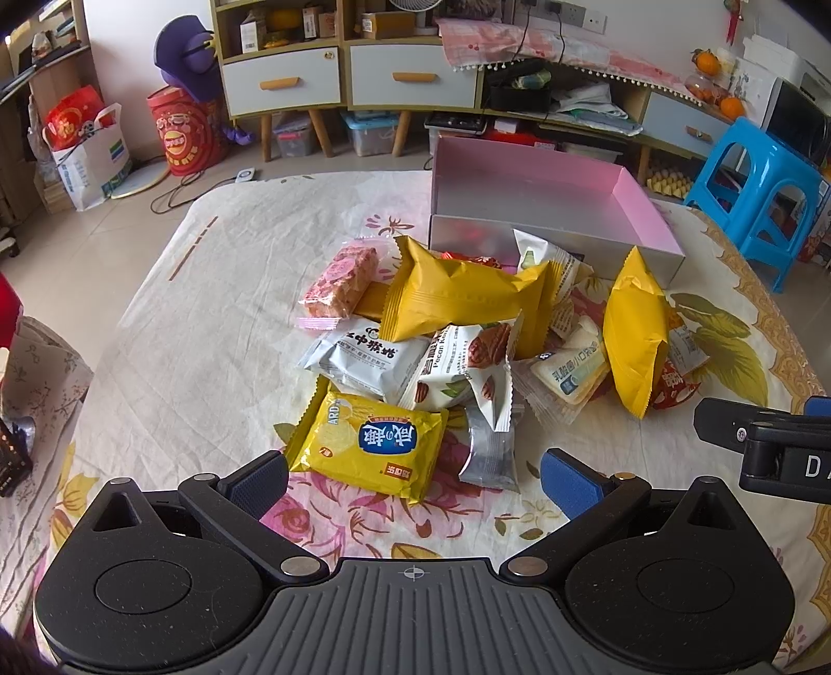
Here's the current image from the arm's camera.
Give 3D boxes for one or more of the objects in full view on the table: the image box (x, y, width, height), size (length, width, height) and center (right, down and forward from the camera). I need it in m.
white snack packet: [459, 402, 66, 90]; [0.048, 0.036, 0.016]; [0.045, 0.069, 0.226] m
yellow snack packet: [285, 377, 163, 127]; [0.088, 0.056, 0.021]; [-0.030, 0.063, 0.227] m
white snack packet: [399, 317, 122, 114]; [0.066, 0.065, 0.053]; [0.027, 0.024, 0.239] m

